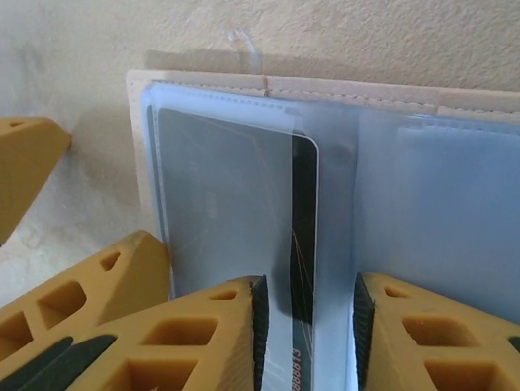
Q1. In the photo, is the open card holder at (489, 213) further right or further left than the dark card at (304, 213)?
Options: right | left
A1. right

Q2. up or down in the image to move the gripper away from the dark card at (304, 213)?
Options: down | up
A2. down

